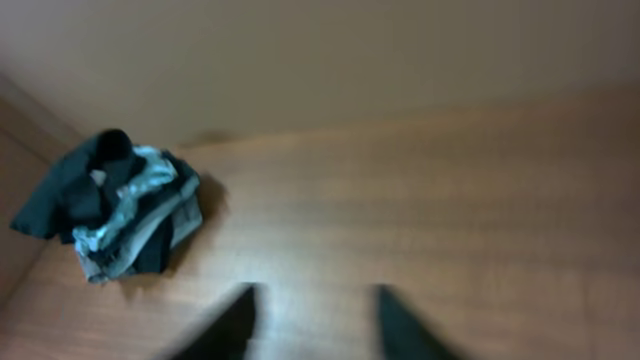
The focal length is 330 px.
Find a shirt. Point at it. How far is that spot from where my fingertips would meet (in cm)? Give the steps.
Where the fingertips would meet: pixel (316, 298), depth: about 9.5 cm
Shirt: pixel (70, 190), depth: about 54.6 cm
Forward = object depth - fingertip depth = 54.6 - 9.5 = 45.1 cm
Right of the fingertips: about -41.9 cm
Down from the fingertips: about -1.5 cm
Straight-line distance = sqrt(forward^2 + right^2 + down^2) = sqrt(45.1^2 + (-41.9)^2 + (-1.5)^2) = 61.6 cm
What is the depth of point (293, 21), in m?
0.490
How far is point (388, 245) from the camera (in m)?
0.465
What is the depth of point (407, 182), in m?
0.516
